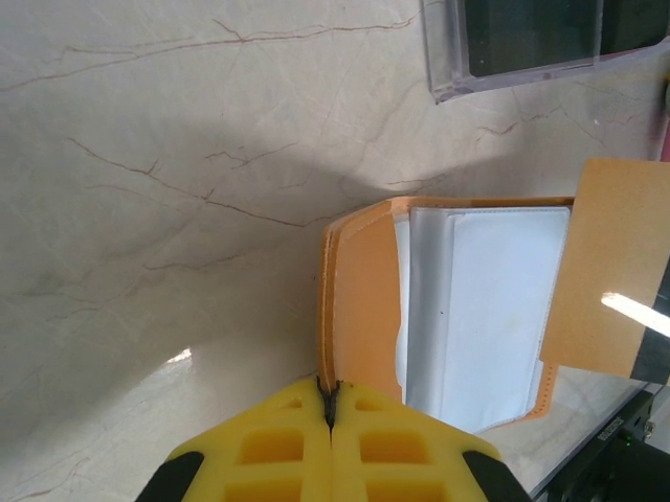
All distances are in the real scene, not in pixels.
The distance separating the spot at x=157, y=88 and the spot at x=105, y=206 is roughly 2.9 cm.
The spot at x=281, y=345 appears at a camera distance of 12.5 cm.
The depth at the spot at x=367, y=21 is 12.1 cm.
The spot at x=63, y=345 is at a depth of 8.9 cm.
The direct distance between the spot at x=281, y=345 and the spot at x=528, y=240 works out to 9.8 cm.
